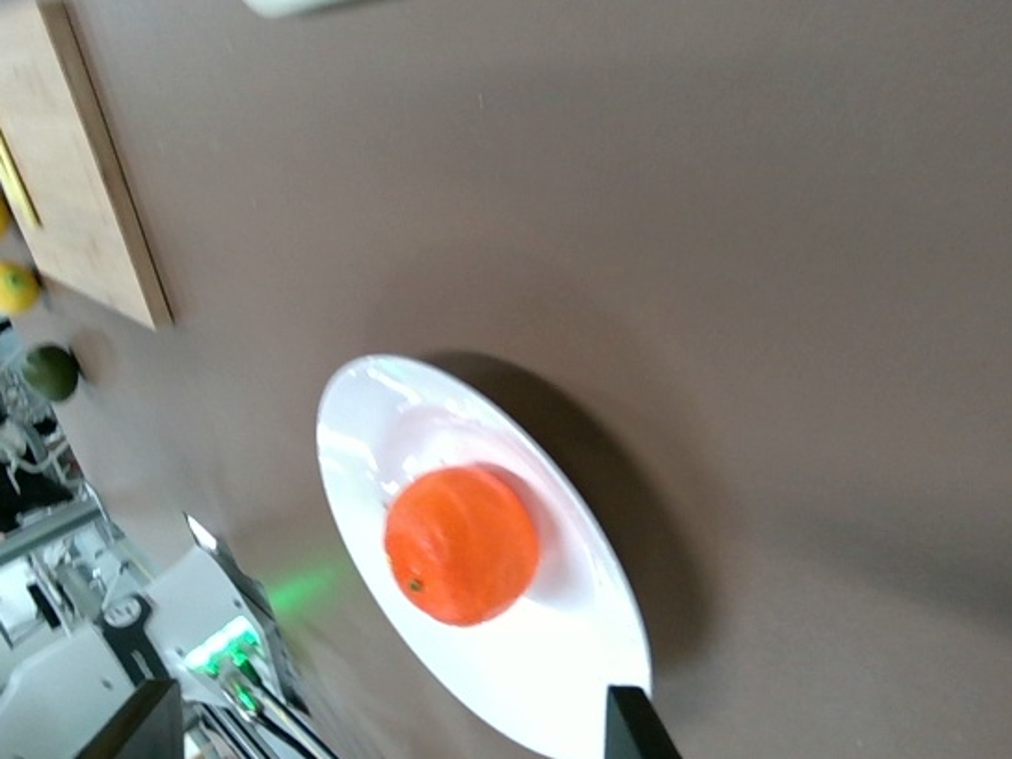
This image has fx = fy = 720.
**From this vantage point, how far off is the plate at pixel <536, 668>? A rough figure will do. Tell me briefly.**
Looking through the camera, the plate at pixel <536, 668> is about 14 in away.

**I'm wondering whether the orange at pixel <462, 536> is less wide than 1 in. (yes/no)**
No

